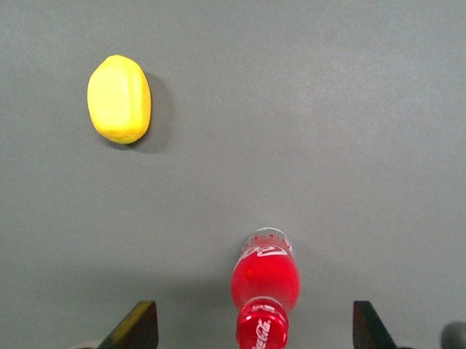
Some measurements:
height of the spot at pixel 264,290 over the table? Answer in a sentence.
Its height is 15.1 centimeters.
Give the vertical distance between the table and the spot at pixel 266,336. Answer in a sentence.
It's 18.6 centimeters up.
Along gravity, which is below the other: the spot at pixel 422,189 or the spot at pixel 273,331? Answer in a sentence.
The spot at pixel 422,189 is lower.
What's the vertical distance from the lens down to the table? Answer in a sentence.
The camera is at 34.4 centimeters.
